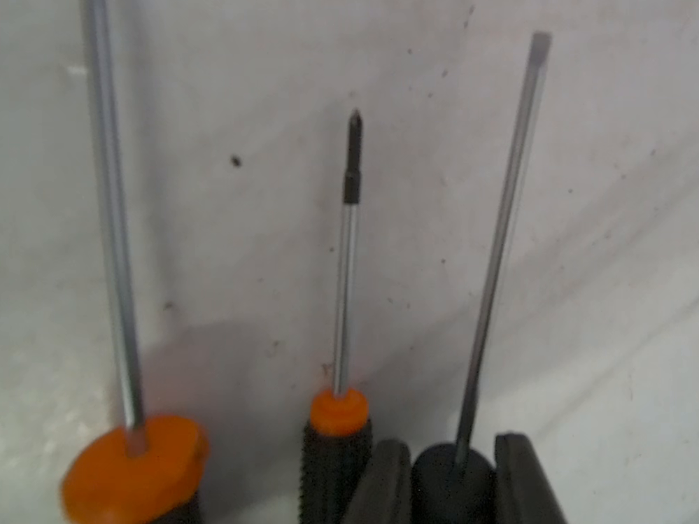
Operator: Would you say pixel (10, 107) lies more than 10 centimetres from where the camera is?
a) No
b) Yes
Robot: a
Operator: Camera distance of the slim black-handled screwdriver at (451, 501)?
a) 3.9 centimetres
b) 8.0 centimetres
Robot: b
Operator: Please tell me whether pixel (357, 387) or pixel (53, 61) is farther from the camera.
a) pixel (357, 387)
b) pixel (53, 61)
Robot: a
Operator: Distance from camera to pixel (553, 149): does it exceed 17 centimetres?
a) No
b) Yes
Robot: a
